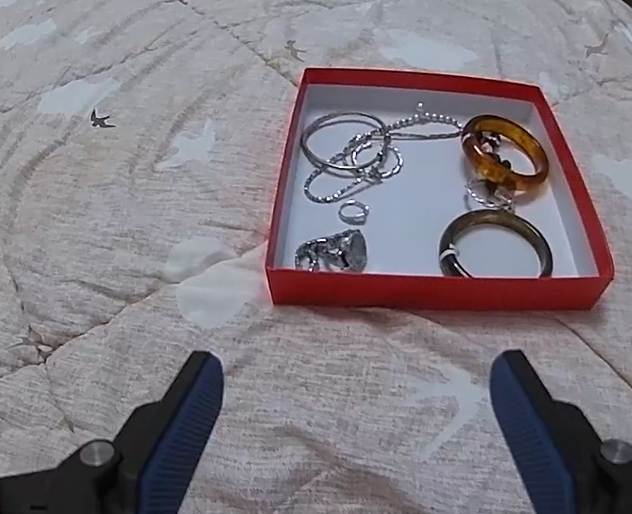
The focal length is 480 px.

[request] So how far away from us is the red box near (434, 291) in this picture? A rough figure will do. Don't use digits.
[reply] Ten inches
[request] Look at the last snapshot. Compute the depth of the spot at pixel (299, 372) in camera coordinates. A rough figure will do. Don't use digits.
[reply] Ten inches
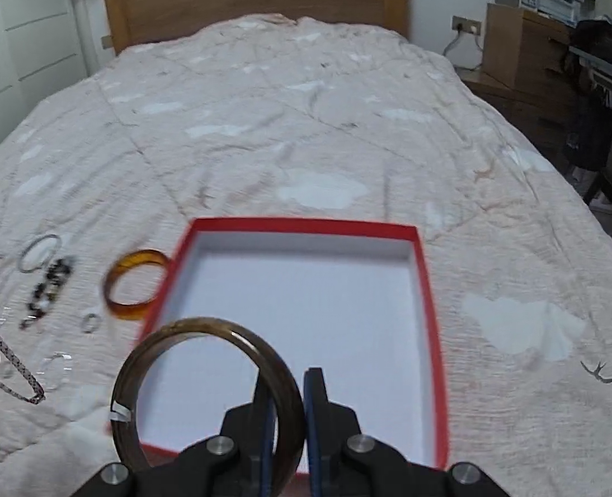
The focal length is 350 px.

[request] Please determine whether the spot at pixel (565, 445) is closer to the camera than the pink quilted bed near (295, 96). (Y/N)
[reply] Y
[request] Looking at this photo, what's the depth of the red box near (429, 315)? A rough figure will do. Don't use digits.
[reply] Nine inches
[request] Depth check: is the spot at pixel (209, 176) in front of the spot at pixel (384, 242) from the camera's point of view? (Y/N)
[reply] N
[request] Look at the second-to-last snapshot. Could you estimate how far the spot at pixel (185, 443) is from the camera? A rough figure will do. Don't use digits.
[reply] Four inches
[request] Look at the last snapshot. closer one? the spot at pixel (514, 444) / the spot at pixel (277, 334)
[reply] The spot at pixel (514, 444)
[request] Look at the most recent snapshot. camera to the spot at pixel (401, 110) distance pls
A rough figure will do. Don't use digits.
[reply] Twenty-five inches
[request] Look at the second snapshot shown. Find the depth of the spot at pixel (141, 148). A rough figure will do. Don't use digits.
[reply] Twenty-one inches
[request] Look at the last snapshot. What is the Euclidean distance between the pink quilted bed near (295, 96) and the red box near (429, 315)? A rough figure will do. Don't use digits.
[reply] Twenty-four inches
